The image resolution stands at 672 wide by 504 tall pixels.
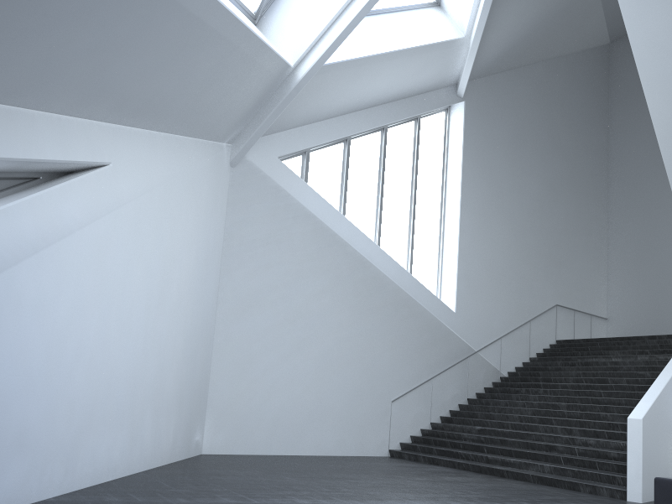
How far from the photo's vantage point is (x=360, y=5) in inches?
493

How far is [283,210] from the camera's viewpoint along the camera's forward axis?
51.3ft

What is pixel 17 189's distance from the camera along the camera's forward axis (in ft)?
24.2

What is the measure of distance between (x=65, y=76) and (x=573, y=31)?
1958 cm

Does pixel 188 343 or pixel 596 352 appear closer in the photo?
pixel 188 343

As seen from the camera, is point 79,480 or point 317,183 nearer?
point 79,480

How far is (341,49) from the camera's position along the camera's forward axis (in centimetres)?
1482

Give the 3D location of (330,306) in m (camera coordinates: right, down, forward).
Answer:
(-0.13, 1.20, 16.33)

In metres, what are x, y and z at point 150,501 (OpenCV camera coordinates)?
(-1.87, 2.53, 7.39)

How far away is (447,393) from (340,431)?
395 centimetres

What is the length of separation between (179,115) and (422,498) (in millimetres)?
6211

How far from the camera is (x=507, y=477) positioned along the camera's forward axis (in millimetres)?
13828

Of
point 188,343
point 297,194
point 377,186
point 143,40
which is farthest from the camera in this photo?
point 377,186

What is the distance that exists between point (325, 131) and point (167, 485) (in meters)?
9.85

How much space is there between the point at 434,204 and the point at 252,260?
23.5ft

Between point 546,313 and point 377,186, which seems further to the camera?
point 546,313

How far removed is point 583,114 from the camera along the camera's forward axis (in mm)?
25646

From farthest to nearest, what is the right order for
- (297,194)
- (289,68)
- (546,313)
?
1. (546,313)
2. (297,194)
3. (289,68)

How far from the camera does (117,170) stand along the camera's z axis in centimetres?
872

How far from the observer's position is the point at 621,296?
82.8 ft

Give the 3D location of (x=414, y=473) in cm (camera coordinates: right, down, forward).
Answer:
(139, 396, 1325)

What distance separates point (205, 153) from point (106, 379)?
5313 mm

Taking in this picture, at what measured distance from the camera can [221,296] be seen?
1427 centimetres
